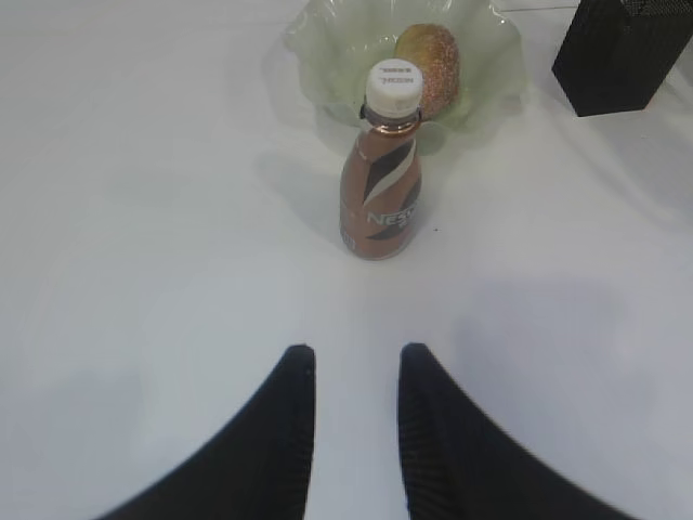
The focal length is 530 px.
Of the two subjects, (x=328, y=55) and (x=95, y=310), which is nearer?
(x=95, y=310)

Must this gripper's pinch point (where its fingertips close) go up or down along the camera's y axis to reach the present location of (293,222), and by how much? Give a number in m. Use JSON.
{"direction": "up", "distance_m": 0.049}

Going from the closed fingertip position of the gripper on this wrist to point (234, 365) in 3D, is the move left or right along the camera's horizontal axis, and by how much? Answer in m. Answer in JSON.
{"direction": "left", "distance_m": 0.082}

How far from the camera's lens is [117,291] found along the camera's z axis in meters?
0.407

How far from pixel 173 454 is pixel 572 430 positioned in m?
0.263

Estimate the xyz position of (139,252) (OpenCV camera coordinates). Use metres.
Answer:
(-0.165, 0.008, 0.425)

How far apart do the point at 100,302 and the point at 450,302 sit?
0.868ft

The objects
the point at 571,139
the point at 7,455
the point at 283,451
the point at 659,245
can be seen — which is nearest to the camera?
the point at 283,451

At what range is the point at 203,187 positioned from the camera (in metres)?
0.461

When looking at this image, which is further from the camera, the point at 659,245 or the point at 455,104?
the point at 455,104

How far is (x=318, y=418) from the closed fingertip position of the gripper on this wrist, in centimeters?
25.6

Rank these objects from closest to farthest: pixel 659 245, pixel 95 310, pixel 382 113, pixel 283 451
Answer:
pixel 283 451 → pixel 382 113 → pixel 95 310 → pixel 659 245

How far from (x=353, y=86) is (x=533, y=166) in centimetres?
19.1

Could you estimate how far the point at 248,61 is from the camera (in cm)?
54.8

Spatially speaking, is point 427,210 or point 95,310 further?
point 427,210

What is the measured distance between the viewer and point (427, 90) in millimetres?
465

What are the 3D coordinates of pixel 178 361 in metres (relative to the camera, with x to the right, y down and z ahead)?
(-0.120, 0.084, 0.379)

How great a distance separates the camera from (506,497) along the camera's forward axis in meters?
0.065

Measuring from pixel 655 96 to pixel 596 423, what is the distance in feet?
1.144

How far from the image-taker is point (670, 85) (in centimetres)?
54.8

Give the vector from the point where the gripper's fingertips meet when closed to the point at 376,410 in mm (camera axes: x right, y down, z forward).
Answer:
(18, 82, 243)

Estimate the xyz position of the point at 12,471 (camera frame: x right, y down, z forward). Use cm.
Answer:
(-21.1, 14.5, 33.9)

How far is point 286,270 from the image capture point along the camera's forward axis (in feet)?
1.379

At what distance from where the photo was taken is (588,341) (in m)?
0.394

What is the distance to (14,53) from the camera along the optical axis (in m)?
0.545

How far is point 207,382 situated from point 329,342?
0.089 metres

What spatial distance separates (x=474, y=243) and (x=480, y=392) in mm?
124
